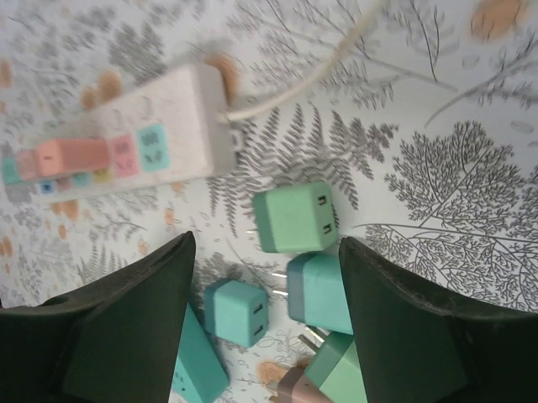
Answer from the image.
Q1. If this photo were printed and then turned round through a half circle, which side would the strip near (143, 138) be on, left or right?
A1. right

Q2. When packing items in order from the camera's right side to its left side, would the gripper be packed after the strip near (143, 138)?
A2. no

